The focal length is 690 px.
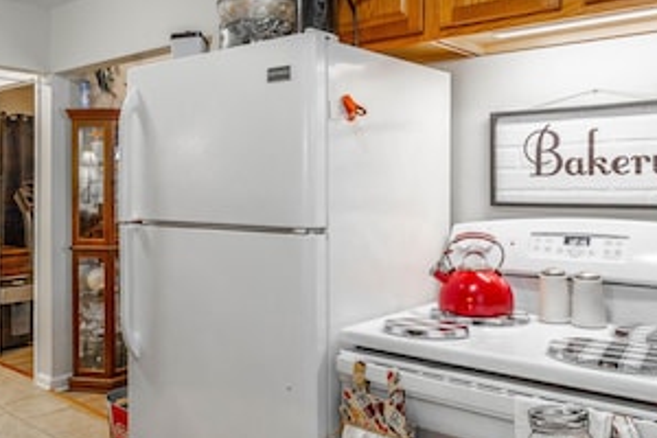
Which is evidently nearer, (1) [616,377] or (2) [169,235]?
(1) [616,377]

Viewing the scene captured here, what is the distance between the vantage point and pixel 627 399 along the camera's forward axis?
1378 millimetres

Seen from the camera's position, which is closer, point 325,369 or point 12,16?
point 325,369

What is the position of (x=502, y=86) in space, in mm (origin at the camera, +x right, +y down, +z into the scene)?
(529, -413, 2284)

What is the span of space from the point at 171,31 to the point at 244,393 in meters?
2.07

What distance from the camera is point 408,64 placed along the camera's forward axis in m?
2.08

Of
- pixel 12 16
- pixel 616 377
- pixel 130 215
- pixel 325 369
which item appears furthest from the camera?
pixel 12 16

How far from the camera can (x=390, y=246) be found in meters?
1.99

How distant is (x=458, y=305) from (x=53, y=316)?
293 centimetres

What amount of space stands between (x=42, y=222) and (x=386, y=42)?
9.25 ft

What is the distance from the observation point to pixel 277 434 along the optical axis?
1748mm

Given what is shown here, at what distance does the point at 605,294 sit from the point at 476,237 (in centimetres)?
40

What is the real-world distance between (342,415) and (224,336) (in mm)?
386

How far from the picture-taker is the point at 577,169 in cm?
213

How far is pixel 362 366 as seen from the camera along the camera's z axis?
1648 millimetres

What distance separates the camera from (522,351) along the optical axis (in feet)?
5.19

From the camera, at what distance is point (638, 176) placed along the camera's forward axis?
6.66 ft

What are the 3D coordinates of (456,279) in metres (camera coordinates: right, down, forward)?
(0.35, 0.17, 2.02)

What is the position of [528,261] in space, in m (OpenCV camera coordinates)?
(0.57, 0.13, 2.12)

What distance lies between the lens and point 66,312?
4.08 metres

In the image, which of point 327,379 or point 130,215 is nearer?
point 327,379

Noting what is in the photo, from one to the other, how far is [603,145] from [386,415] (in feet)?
3.38

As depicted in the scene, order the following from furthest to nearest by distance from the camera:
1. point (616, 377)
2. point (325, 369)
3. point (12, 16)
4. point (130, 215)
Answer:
point (12, 16)
point (130, 215)
point (325, 369)
point (616, 377)
